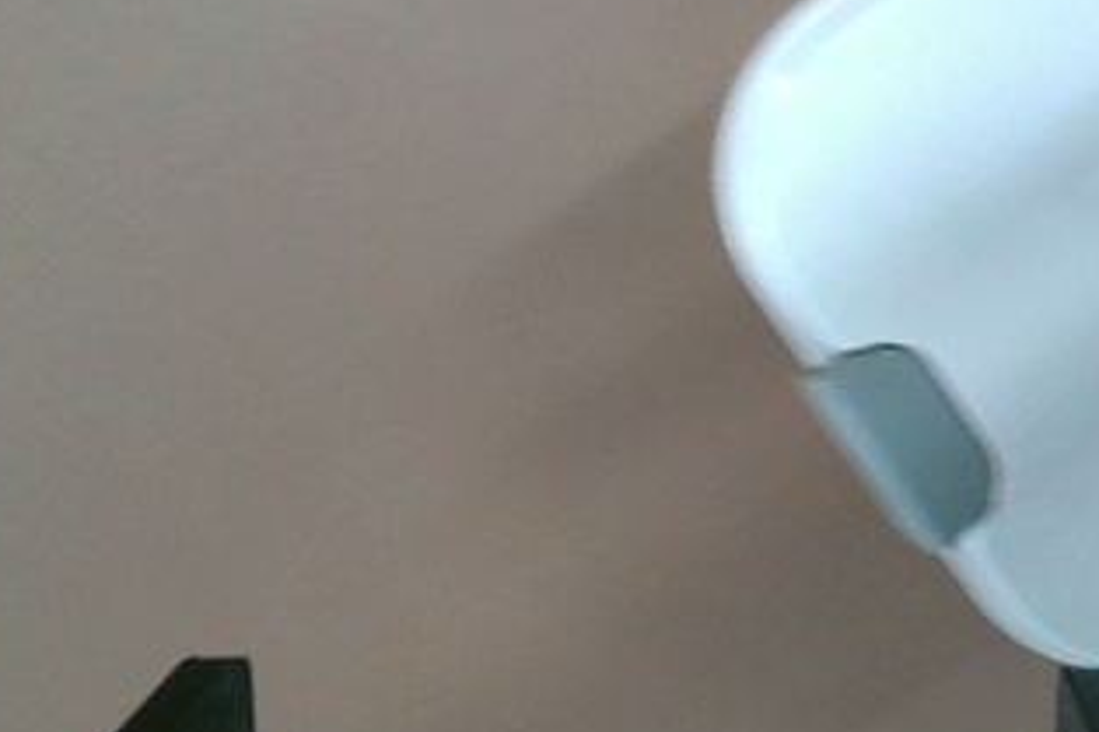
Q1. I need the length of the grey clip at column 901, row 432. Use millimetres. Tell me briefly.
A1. I'd guess 62 mm.

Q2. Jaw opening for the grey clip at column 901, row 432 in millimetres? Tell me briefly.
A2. 32 mm, roughly.

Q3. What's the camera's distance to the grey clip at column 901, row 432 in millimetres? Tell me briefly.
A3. It's roughly 386 mm from the lens.

